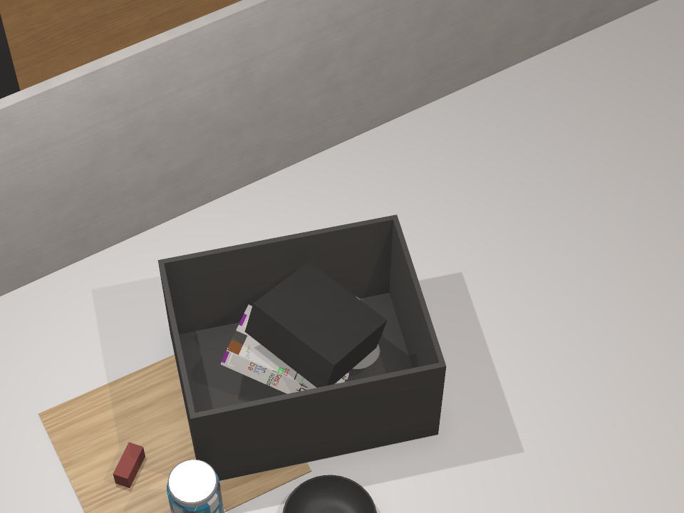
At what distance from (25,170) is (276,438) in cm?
62.3

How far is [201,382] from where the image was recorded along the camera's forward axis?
253.0 cm

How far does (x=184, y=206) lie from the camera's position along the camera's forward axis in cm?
280.9

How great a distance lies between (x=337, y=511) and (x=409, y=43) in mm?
916

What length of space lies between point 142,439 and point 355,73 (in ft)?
2.627

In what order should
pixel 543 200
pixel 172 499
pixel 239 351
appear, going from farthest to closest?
pixel 543 200 → pixel 239 351 → pixel 172 499

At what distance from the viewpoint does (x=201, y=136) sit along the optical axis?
2.679 meters

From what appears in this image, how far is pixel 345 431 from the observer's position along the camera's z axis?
2392 mm

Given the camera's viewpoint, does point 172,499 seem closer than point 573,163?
Yes

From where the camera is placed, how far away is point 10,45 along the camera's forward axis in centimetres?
426.8

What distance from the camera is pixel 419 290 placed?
7.805ft

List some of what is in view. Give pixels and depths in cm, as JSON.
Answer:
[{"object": "block", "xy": [129, 464], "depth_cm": 240.6}, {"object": "box", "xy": [315, 325], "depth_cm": 235.5}]

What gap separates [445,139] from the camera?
9.344 ft

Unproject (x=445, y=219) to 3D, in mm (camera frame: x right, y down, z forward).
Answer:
(190, -67, 2738)

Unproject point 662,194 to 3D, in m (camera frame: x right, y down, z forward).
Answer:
(0.597, -0.116, 2.774)

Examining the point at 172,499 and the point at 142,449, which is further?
the point at 142,449

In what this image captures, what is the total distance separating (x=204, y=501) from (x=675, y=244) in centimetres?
101.3

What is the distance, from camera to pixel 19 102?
237.3 centimetres
